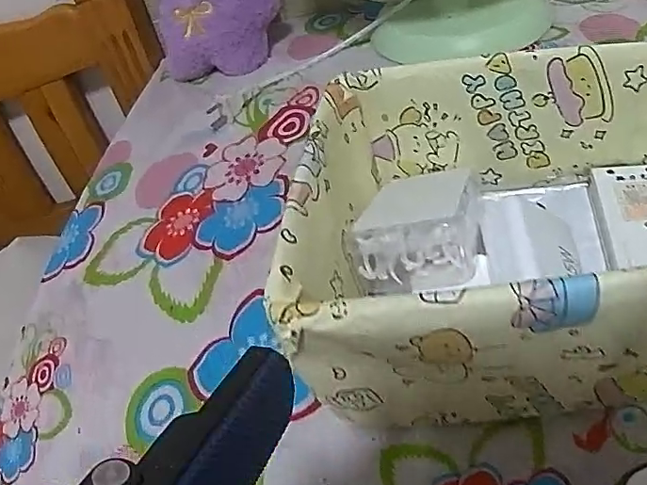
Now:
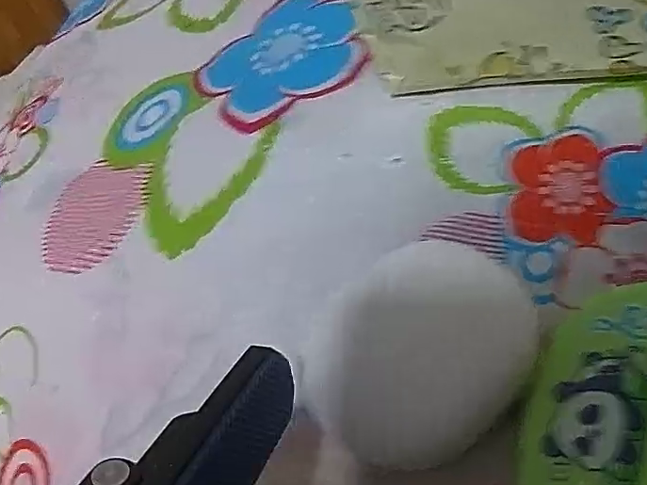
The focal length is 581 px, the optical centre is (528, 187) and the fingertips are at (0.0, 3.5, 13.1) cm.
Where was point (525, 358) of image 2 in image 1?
out of view
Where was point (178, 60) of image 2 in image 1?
[170, 351]
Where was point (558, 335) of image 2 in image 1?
out of view
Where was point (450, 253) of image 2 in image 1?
out of view
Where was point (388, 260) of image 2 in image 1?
out of view
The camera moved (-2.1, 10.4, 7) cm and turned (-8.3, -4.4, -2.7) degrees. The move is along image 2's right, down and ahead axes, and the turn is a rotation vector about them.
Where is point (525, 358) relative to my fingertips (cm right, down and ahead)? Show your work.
Match in image 1: out of view, so can't triangulate
Depth ≈ 12.1 cm
Right of the camera ≈ 0.0 cm
Down from the camera ≈ 3.7 cm
Offset = (right, down, depth) - fingertips = (0.0, 3.7, 12.1) - (0.0, 3.5, 13.1) = (0.0, 0.2, -1.0) cm
If I closed now, would that point be between the fingertips? yes
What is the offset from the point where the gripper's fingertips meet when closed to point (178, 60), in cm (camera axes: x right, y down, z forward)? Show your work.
Match in image 1: (170, 351)
Lens distortion: too large to triangulate
Depth ≈ 23.6 cm
Right of the camera ≈ -16.7 cm
Down from the camera ≈ -6.1 cm
Offset = (right, down, depth) - fingertips = (-16.7, -6.1, 23.6) - (0.0, 3.5, 13.1) = (-16.7, -9.6, 10.5) cm
If I closed now, would that point be between the fingertips? no
